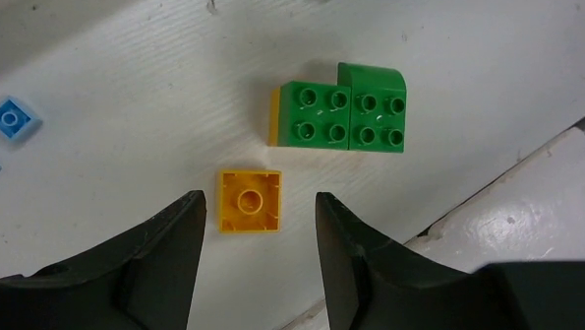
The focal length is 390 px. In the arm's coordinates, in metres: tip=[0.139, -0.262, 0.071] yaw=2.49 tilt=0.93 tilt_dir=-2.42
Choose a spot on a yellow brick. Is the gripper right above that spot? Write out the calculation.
Yellow brick: pixel (250, 201)
Going straight down, the gripper lands at: (244, 191)
Offset right in the image ≈ 0.004 m
Offset up in the image ≈ -0.005 m
Image right, in the arm's axes = (cos(yaw), sin(yaw)) = (cos(2.49), sin(2.49)) = (-0.795, 0.606)
Image up, in the arm's axes = (-sin(yaw), cos(yaw)) = (-0.606, -0.795)
Move = offset right * image right + offset up * image up = 0.004 * (-0.795, 0.606) + (-0.005) * (-0.606, -0.795) = (0.000, 0.006) m
New position = tip + move = (0.139, -0.262) + (0.000, 0.006) = (0.139, -0.256) m
Distance to move = sqrt(0.000^2 + 0.006^2) = 0.006 m
Lined up (within 0.02 m)? 0.006 < 0.02, so yes
